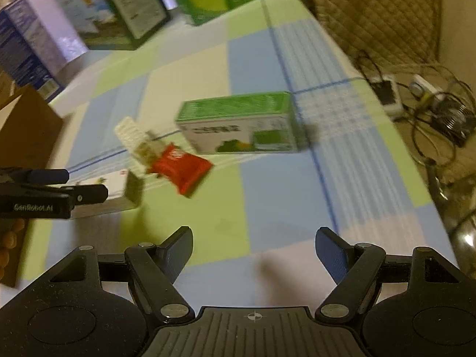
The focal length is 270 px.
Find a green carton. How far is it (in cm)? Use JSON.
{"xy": [251, 122], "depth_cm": 24.8}
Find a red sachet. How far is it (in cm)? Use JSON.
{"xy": [185, 168], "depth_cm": 28.3}
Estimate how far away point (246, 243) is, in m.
0.237
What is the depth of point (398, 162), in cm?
23.8
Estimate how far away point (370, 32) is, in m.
0.652
